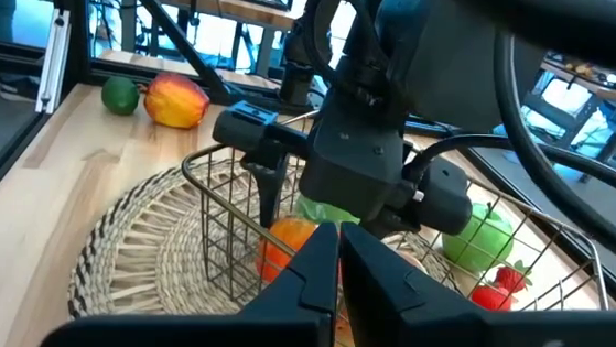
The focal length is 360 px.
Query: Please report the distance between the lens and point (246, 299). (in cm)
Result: 31.8
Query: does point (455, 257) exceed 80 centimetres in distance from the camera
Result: no
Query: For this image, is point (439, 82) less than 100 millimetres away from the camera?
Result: no
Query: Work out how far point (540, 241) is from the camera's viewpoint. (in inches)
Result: 21.6
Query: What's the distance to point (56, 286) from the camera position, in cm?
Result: 28.5
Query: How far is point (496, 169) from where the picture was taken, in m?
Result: 0.703
